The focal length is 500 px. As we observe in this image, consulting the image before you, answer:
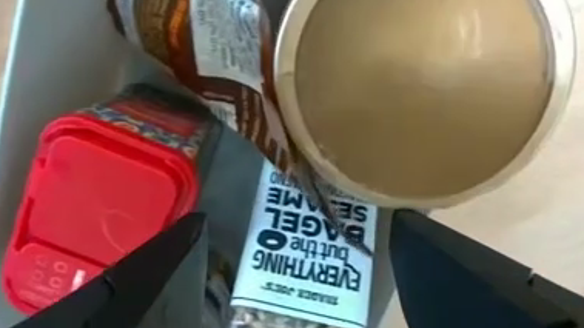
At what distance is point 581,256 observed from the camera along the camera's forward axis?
239mm

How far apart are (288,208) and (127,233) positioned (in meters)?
0.053

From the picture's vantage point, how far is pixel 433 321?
0.089 m

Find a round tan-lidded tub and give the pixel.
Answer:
[422,56]

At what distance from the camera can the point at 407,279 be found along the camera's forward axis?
9.8cm

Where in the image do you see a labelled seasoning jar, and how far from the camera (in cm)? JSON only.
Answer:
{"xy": [296, 253], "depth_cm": 16.0}

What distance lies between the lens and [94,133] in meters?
0.140

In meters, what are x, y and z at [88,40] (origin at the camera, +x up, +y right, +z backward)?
(0.045, -0.074, -0.173)

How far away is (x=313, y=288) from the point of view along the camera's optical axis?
15.5 cm

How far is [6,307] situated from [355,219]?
12.4cm

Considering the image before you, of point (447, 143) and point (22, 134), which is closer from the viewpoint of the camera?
point (447, 143)

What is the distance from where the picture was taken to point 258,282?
155 millimetres

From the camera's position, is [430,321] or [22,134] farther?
[22,134]

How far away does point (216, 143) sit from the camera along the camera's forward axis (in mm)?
206

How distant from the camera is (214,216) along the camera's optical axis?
0.225 meters

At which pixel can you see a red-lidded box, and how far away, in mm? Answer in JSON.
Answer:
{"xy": [99, 208], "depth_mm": 142}

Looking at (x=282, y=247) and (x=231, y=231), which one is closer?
(x=282, y=247)

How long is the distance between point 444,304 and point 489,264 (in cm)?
1.0

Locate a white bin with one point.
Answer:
[67, 16]

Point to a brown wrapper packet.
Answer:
[198,23]

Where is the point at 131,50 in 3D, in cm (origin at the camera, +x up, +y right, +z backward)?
(4.8, -6.8, -20.4)

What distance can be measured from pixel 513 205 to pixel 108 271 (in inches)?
7.96
